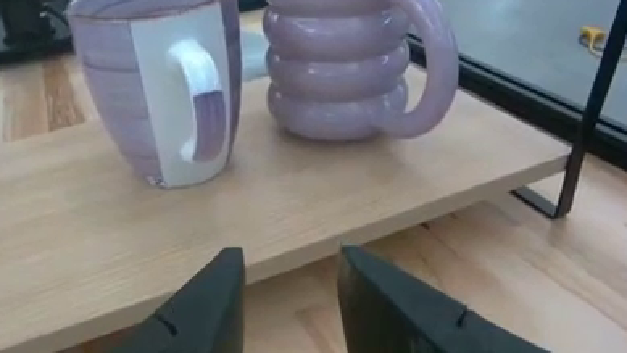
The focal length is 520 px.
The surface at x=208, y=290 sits 0.082 m from the camera.
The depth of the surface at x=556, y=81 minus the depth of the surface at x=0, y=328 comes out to 2.147 m.
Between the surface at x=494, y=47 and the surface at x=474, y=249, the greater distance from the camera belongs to the surface at x=494, y=47.
